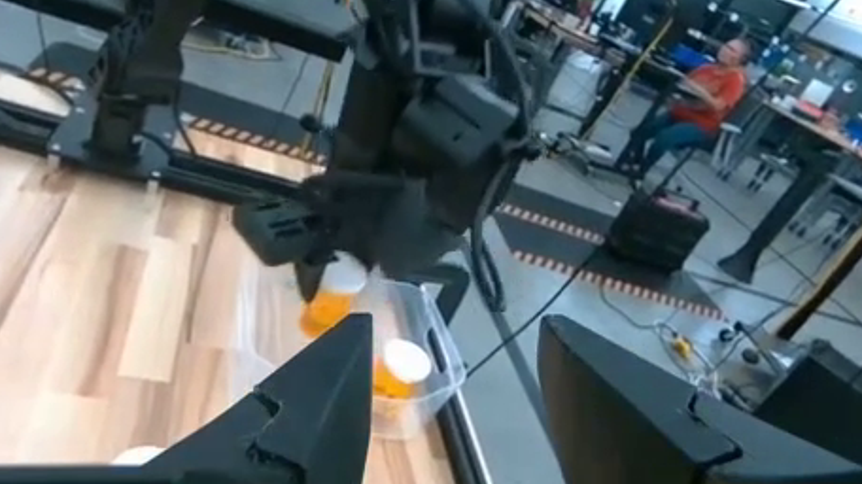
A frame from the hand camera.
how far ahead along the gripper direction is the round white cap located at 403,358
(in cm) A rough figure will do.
38

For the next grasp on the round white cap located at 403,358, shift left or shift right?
left

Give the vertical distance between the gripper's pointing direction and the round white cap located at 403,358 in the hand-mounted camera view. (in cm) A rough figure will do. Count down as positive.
+24

